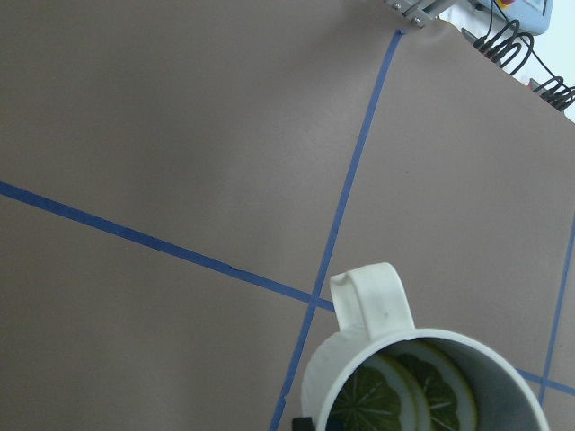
Query: For the spot at (11,128) and the spot at (274,197), whose distance to the camera is larger?
Result: the spot at (274,197)
Query: Could you estimate how far the spot at (253,215) is from the camera?
Result: about 43.1 cm
Query: Camera distance of the spot at (509,341)?
Result: about 56.9 cm
Query: What is the depth value of the spot at (364,224)?
Result: about 48.6 cm
